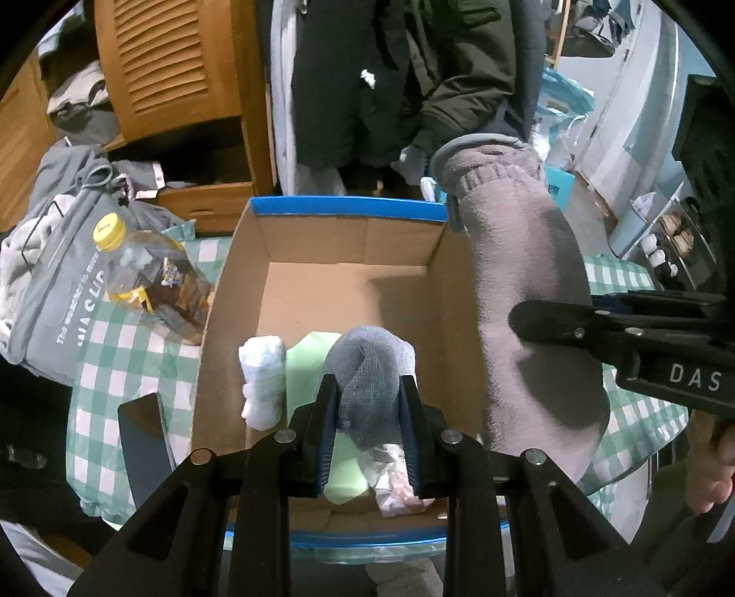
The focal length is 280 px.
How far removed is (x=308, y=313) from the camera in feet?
1.09

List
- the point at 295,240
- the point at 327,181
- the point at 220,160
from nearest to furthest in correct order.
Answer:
the point at 295,240
the point at 327,181
the point at 220,160

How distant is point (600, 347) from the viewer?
83 mm

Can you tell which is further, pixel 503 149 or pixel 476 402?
pixel 476 402

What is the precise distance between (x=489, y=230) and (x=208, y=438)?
0.23 metres

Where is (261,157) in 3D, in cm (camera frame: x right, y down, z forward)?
(-27.5, -40.2, 62.8)

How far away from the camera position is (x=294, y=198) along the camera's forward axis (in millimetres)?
270

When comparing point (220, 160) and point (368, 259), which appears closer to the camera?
point (368, 259)

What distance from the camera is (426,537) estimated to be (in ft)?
0.44

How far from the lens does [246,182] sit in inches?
27.87

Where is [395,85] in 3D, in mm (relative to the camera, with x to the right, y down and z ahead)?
(55, -426, 409)

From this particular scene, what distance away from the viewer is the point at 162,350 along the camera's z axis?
297mm

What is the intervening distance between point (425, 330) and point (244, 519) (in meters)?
0.30

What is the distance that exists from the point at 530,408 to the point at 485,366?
0.101 ft

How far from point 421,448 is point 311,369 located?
0.620 ft

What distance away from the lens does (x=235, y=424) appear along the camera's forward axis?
23.1 cm

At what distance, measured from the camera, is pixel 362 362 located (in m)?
0.11
